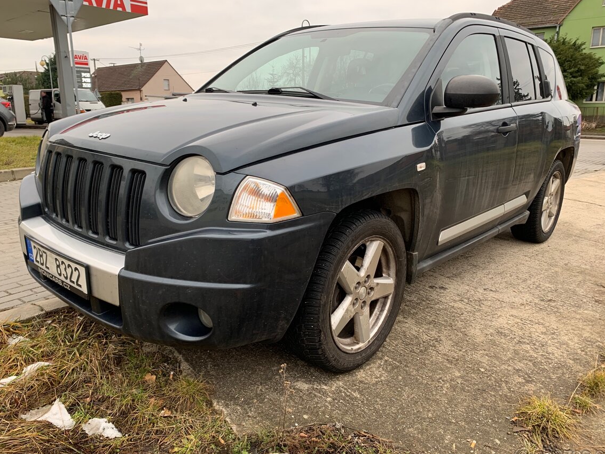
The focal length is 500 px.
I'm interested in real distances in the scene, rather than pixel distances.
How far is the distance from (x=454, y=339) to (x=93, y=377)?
76.3 inches

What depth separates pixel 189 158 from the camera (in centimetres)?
198

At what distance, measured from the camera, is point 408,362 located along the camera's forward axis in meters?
2.63

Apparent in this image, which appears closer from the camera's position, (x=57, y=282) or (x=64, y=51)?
(x=57, y=282)

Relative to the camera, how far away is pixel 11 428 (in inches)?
77.8

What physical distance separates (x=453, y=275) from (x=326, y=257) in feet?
7.00

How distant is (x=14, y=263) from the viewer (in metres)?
3.81

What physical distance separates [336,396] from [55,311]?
177cm

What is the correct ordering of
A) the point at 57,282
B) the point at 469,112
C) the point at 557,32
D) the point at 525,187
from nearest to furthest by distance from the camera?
1. the point at 57,282
2. the point at 469,112
3. the point at 525,187
4. the point at 557,32

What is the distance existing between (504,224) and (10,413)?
3.43m

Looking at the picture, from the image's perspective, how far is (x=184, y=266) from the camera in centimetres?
186

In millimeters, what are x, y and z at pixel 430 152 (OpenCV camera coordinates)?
(670, -389, 2617)

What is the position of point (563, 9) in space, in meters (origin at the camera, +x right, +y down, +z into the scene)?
(19.29, -16.07, 37.14)

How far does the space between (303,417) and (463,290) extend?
1949 mm

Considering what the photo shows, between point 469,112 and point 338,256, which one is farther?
point 469,112

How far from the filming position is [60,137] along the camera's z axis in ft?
8.33

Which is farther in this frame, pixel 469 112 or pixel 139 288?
pixel 469 112

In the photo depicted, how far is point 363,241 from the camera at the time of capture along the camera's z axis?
2.34 metres

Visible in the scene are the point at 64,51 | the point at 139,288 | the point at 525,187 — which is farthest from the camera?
the point at 64,51

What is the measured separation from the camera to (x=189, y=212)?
1.93 metres

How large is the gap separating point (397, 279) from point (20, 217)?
2.06 m

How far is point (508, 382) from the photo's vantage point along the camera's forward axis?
2.47 metres

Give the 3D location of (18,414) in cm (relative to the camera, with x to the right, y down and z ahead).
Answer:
(-119, 79, 208)
